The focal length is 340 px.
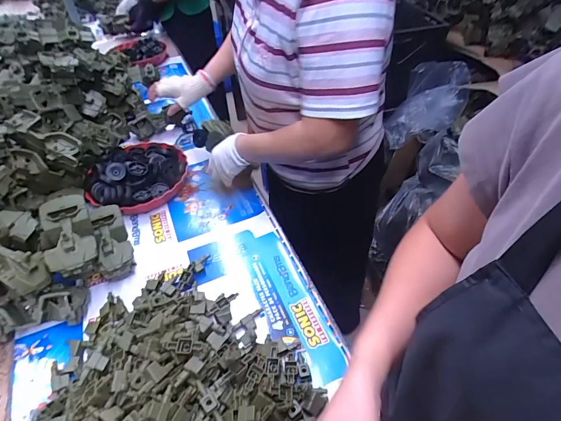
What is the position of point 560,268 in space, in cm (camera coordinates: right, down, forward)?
(15.4, 3.2, 18.4)

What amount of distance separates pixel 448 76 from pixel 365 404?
1.242 metres

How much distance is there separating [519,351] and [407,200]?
0.927 meters

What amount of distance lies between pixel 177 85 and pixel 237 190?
32.5 cm

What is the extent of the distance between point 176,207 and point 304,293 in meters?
0.381

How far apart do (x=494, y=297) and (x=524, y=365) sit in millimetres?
39

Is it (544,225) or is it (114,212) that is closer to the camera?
(544,225)

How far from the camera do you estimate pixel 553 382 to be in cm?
17.6

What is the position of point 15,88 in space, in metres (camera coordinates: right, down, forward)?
(-0.653, -0.301, 0.827)

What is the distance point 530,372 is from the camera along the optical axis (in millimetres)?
185

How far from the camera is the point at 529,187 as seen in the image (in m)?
0.215

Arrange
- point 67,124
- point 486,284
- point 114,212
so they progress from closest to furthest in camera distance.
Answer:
point 486,284 → point 114,212 → point 67,124

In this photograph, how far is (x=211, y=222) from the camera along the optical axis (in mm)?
762

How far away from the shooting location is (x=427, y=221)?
15.09 inches

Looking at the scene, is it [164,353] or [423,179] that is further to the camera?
[423,179]

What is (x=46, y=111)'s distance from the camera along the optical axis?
0.769 meters

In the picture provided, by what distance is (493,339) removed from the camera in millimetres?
206

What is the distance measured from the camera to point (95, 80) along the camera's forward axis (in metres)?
0.921

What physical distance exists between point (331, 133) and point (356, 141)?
179 millimetres

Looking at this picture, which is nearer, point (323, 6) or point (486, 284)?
point (486, 284)

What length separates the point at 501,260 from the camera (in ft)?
0.677

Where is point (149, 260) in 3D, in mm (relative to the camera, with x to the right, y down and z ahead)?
(-273, 104, 701)

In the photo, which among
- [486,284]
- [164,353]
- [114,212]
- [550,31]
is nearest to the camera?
[486,284]
